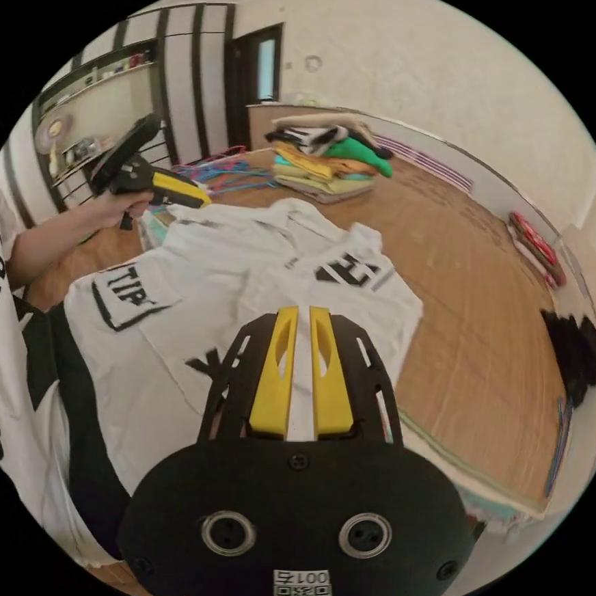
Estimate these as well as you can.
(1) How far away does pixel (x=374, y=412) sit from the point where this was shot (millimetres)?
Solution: roughly 58 mm
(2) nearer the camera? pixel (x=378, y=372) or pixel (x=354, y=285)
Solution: pixel (x=378, y=372)
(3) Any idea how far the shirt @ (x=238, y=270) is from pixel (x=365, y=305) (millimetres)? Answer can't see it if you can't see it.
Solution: roughly 241 mm
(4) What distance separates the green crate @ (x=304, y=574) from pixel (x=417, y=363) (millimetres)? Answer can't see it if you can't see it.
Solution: can't see it
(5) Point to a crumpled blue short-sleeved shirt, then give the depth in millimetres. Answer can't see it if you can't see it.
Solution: can't see it
